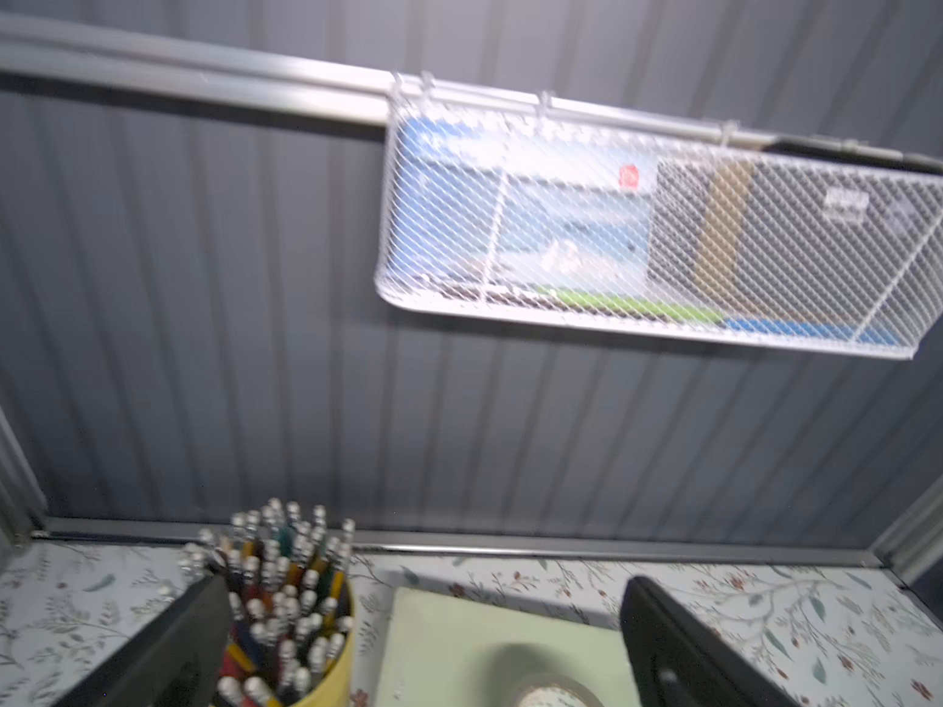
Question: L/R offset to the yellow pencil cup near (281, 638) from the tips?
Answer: left by 8.8 cm

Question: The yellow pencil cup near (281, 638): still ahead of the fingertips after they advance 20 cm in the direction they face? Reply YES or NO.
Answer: NO

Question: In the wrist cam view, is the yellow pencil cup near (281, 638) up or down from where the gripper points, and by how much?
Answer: down by 16.8 cm

